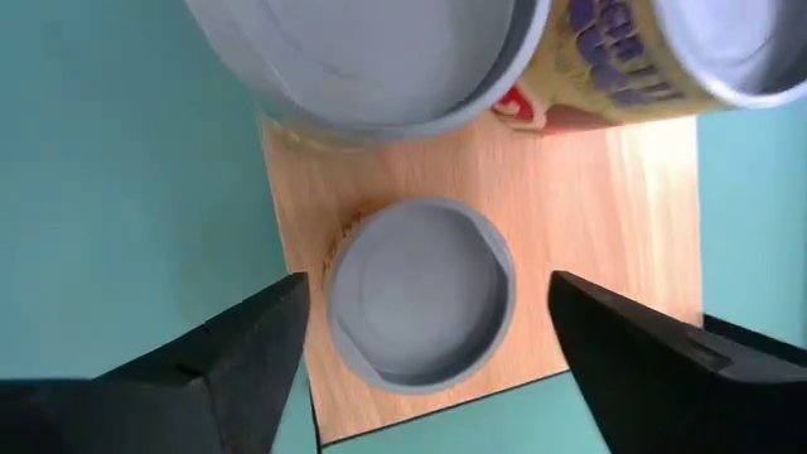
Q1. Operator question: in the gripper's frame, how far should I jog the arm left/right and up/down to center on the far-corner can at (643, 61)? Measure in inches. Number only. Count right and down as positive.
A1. [+1.8, -2.3]

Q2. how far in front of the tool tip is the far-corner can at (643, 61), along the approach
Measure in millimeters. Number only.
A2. 5

